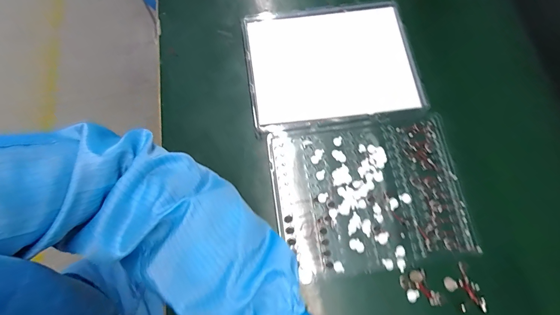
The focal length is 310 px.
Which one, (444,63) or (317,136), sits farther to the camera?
(444,63)

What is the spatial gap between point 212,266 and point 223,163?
132 millimetres

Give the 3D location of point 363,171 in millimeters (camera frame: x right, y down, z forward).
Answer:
(97, 16, 360)

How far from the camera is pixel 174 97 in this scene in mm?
383

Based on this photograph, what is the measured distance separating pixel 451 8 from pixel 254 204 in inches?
15.40

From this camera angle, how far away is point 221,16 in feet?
1.37

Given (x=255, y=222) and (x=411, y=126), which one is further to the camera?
(x=411, y=126)

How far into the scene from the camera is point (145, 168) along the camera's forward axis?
288mm

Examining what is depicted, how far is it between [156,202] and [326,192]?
179 mm

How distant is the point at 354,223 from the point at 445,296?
116 mm

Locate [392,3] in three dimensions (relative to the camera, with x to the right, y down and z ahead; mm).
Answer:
(152, -208, 418)

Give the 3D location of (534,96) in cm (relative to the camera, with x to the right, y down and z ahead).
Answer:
(37.1, -8.9, 45.1)

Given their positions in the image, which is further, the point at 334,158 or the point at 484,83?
the point at 484,83

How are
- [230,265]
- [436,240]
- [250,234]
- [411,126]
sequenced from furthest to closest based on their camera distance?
1. [411,126]
2. [436,240]
3. [250,234]
4. [230,265]

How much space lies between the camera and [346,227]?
0.34 metres

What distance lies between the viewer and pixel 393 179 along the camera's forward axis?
1.180ft

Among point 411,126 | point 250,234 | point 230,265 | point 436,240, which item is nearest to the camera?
point 230,265

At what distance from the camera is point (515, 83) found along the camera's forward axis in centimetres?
45.5

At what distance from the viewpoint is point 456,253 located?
1.093ft

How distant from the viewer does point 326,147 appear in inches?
14.61

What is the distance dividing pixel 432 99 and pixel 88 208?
46.4 centimetres

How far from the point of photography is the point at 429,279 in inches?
12.76

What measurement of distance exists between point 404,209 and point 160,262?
259 millimetres
